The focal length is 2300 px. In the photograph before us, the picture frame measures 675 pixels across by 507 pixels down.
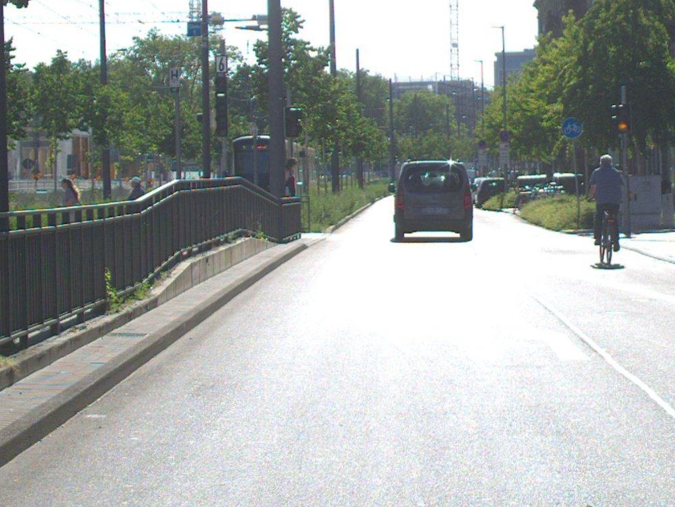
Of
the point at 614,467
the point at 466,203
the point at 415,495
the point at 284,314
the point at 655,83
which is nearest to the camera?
the point at 415,495

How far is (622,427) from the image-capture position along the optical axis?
14.0m

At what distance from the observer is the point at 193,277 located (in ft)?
83.8

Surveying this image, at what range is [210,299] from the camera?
24657 mm

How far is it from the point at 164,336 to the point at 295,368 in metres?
1.69

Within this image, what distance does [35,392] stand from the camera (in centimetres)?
1451

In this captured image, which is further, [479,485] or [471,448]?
[471,448]

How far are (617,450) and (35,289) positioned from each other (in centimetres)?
484

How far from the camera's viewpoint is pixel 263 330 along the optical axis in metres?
21.9

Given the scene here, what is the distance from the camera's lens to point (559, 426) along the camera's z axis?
46.0ft

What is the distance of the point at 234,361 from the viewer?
1857cm

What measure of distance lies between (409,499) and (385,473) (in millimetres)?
828

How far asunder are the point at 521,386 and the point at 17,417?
14.7 feet

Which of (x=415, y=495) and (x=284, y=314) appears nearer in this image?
(x=415, y=495)

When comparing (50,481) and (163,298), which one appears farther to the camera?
(163,298)

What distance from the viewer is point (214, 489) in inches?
442

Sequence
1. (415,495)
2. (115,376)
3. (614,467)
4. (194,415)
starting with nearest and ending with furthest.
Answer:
(415,495) → (614,467) → (194,415) → (115,376)

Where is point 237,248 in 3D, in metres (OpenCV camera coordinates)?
(-1.36, -0.08, 31.63)

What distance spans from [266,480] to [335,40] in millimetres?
54884

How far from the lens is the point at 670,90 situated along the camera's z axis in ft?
210

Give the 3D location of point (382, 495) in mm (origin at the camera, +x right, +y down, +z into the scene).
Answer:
(213, 1143, 11012)

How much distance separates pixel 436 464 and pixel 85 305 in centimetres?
666

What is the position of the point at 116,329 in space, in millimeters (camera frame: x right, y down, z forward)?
(-1802, 613, 18931)
